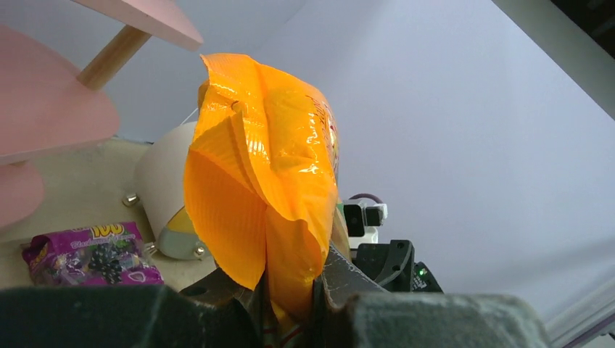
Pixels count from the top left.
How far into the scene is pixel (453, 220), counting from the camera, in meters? 0.773m
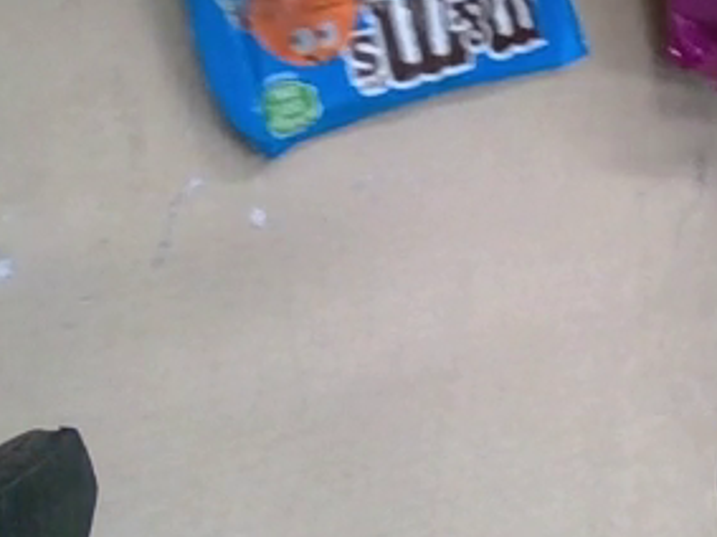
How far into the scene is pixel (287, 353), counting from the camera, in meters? 0.310m
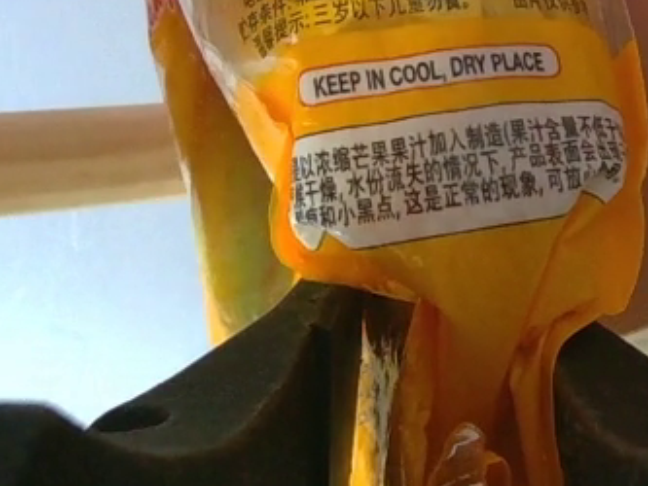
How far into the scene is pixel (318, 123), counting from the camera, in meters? 0.102m
